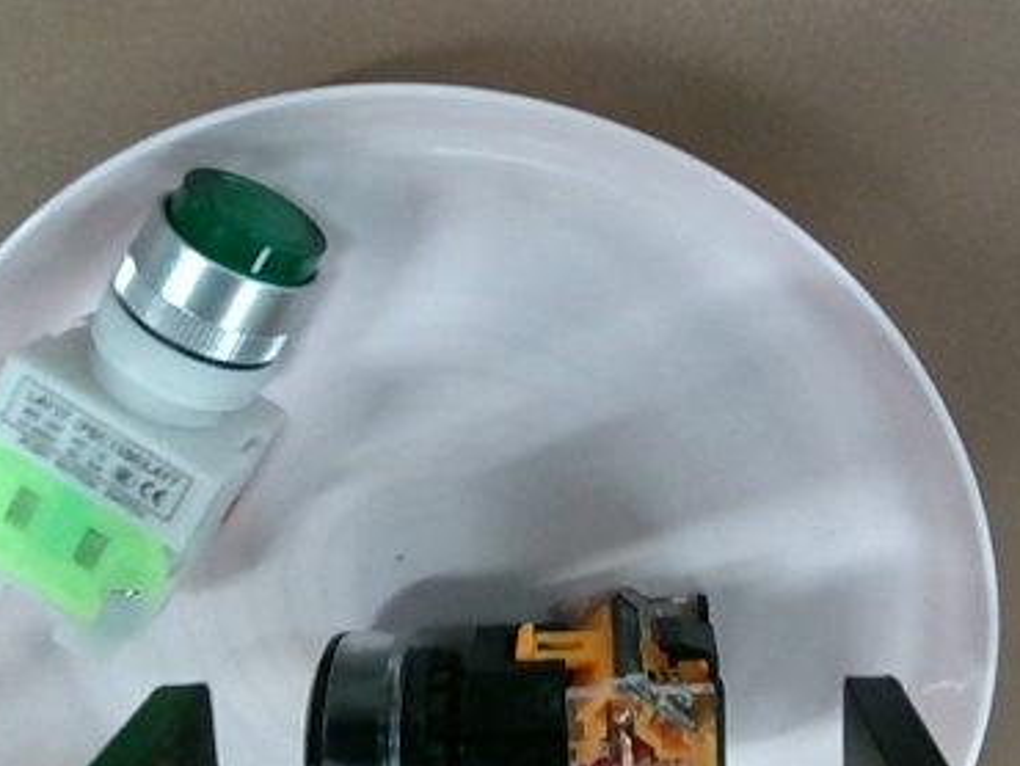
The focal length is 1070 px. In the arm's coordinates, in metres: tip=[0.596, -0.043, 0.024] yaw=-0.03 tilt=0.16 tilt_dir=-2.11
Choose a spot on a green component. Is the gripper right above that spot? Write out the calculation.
Green component: at (45, 533)
Going straight down, the gripper lands at: (535, 666)
Error right in the image ≈ -0.074 m
Error up in the image ≈ 0.026 m
Image right, in the arm's axes = (cos(yaw), sin(yaw)) = (cos(-0.03), sin(-0.03)) = (1.000, -0.030)
Image up, in the arm's axes = (-sin(yaw), cos(yaw)) = (0.030, 1.000)
Move = error right × image right + error up × image up = -0.074 × (1.000, -0.030) + 0.026 × (0.030, 1.000) = (-0.073, 0.028) m
Target = tip + move = (0.596, -0.043) + (-0.073, 0.028) = (0.523, -0.015) m
Length of the move = √((-0.073)² + 0.028²) = 0.078 m
Lined up (within 0.02 m)? 0.078 ≥ 0.02, so no
